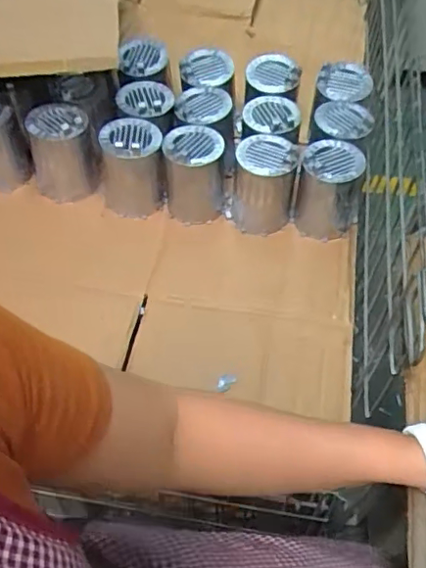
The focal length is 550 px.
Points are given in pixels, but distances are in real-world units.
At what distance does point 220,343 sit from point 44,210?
1.212 feet

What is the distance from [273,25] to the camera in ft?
3.67

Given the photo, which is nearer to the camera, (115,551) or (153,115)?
(115,551)

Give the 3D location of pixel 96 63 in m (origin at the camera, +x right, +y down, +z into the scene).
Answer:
(-0.156, -0.296, 0.792)

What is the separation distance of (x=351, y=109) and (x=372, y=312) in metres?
0.35

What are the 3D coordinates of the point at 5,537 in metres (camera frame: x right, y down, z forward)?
(-0.100, 0.122, 0.260)

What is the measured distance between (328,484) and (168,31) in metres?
1.02

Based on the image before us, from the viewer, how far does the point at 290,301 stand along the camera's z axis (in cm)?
76.5

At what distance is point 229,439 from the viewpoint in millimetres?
425

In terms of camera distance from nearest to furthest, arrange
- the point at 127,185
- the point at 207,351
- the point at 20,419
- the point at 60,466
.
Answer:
the point at 20,419, the point at 60,466, the point at 207,351, the point at 127,185

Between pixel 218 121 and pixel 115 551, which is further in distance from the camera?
pixel 218 121

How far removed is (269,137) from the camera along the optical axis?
813 millimetres

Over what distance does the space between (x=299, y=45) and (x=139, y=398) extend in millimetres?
939

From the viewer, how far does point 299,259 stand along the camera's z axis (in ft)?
2.68

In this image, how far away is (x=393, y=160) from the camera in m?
0.71

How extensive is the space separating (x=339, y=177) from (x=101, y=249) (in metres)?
0.36

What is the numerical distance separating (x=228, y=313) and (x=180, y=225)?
177 mm

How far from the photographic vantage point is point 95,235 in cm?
86.2

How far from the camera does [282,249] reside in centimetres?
83.1

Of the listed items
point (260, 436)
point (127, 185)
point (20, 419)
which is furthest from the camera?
point (127, 185)

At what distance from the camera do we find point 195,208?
84.5 centimetres

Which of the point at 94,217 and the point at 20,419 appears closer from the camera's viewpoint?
the point at 20,419

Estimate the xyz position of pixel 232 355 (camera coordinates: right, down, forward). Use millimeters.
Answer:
(26, 96, 729)
